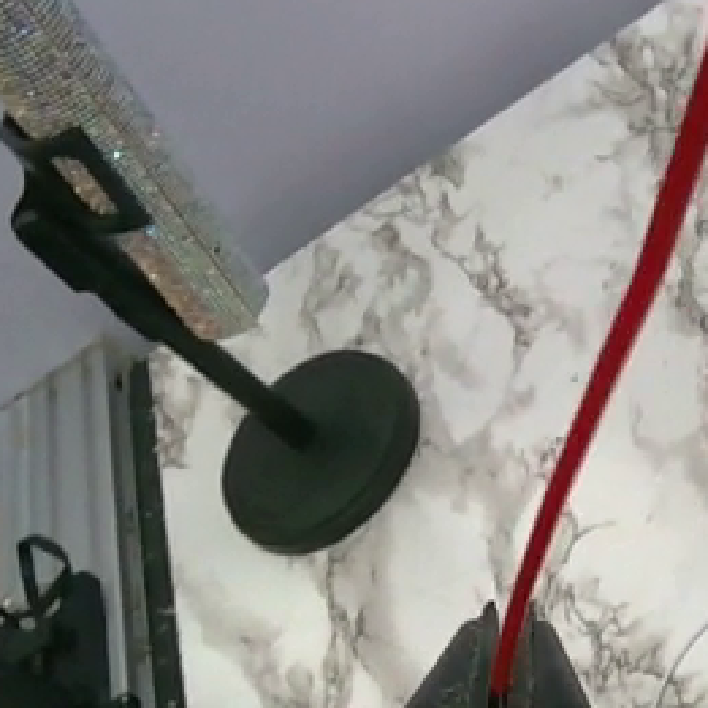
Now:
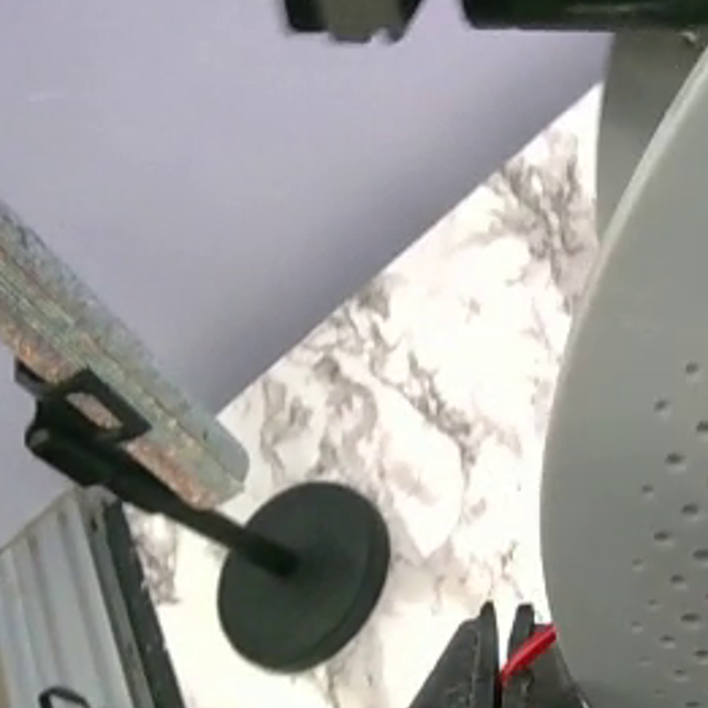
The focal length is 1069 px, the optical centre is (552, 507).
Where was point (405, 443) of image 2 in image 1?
[456, 321]
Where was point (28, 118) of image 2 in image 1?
out of view
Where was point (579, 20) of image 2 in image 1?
moved
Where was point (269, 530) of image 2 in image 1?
[292, 394]
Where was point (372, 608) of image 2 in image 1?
[389, 494]
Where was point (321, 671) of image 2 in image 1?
[322, 556]
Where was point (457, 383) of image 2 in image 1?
[523, 261]
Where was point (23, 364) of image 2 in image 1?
[10, 118]
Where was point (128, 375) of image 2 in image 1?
[129, 149]
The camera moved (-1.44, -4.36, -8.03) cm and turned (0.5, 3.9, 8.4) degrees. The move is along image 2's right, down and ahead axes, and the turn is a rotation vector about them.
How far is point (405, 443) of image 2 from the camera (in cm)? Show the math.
Match in image 1: (456, 321)
Lens distortion: small
With the camera's turn undone = (456, 321) rotated by (-0.5, -3.9, -8.4) degrees = (357, 350)
Parallax in y = 350 - 443 = -93 px
Pixels from centre = 350 - 507 = -157 px
Depth = (focal length * move down - pixels from centre * move ahead) / parallax = (1069 * (-4.36) - (-157) * (-8.03)) / (-93) = (-4660.84 - 1260.71) / (-93) = -5921.55 / (-93) = 63.7 cm
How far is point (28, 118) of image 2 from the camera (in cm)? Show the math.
Match in image 1: out of view, so can't triangulate
Depth by eye: about 58.1 cm
